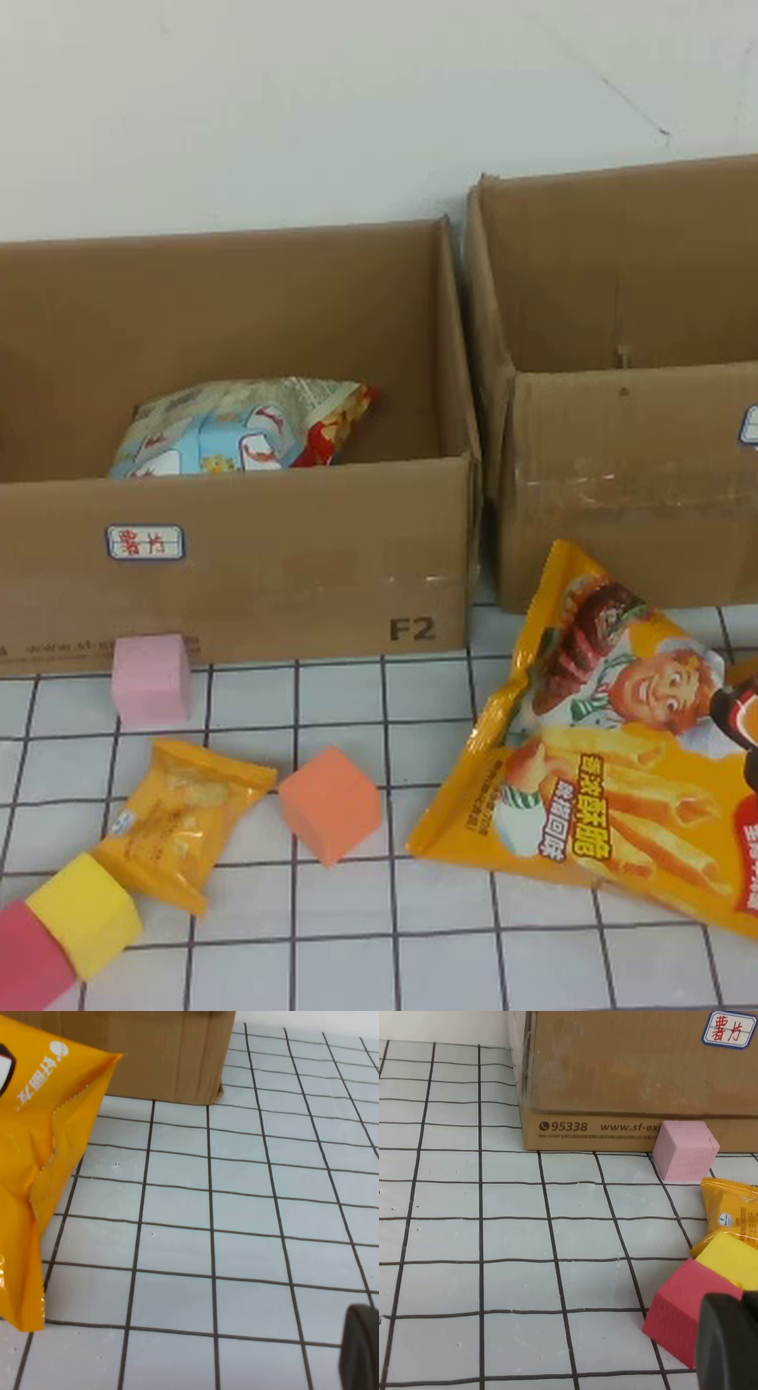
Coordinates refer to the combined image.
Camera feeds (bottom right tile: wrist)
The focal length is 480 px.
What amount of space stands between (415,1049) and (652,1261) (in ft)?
1.255

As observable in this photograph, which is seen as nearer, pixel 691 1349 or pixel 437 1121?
pixel 691 1349

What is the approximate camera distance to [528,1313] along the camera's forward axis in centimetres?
28.8

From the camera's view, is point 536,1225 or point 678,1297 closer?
point 678,1297

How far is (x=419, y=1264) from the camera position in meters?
0.307

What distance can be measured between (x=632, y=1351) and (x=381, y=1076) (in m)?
0.379

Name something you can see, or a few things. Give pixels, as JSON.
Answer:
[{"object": "foam cubes", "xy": [695, 1311]}]

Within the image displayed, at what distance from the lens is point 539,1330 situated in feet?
0.921

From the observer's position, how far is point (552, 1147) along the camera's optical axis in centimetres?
41.7

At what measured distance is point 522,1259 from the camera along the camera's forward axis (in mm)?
321

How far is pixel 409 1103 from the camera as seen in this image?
45.7 centimetres

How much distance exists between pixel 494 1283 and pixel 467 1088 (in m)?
0.261

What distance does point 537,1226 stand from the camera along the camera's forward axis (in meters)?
0.347

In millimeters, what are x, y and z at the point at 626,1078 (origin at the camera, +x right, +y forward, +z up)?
(45, 377, 95)

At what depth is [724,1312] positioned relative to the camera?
0.100 m

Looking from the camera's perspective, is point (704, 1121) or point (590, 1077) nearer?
point (590, 1077)

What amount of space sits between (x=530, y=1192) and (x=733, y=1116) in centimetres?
19.0

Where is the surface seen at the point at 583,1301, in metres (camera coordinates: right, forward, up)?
(0.010, 0.301, -0.064)
